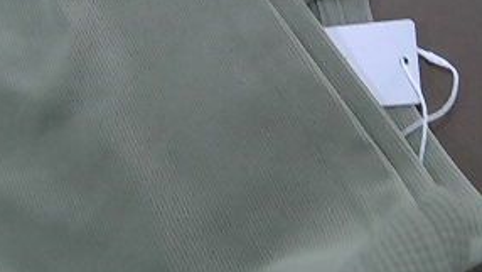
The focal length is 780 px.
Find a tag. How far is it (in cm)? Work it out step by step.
Pixel: (373, 46)
Edges: (370, 22), (377, 98)
Apparent span = sqrt((377 - 370)^2 + (98 - 22)^2) = 76 px
Actual span: about 3.7 cm
Distance = focal length * actual span / apparent span = 780 * 3.7 / 76 = 38.0 cm
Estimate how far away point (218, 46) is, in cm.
39.2
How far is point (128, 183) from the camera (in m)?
0.385
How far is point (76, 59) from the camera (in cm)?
41.1
